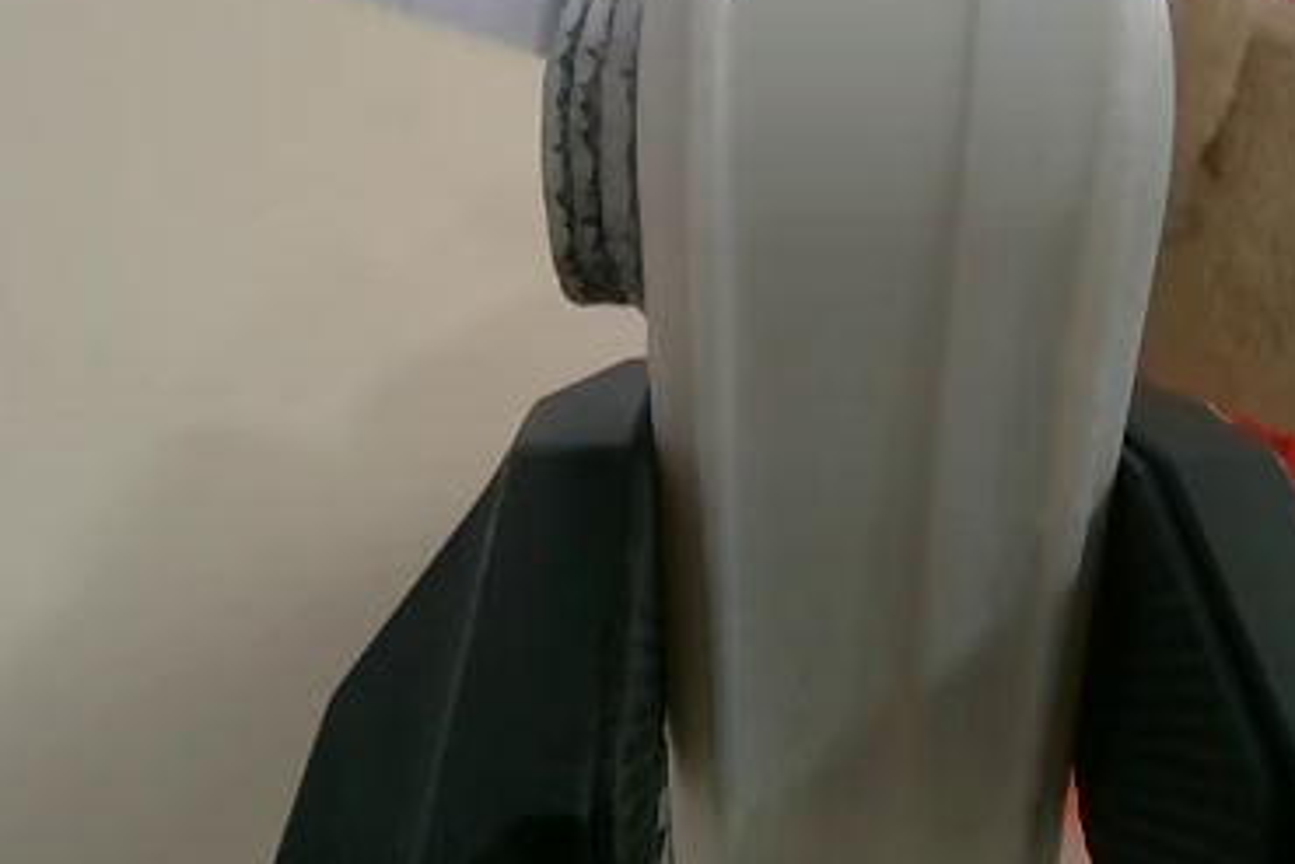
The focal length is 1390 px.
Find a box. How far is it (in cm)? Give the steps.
Position in the image: (897, 348)
Edge pixels: (650, 382), (1125, 414)
Size in the image = sqrt((1125 - 650)^2 + (414 - 382)^2) = 476 px
Physical size: about 2.4 cm
Depth = focal length * physical size / size in the image = 1390 * 2.4 / 476 = 7.0 cm
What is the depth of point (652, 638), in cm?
7.2
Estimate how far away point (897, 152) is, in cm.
6.6
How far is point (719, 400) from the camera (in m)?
0.069
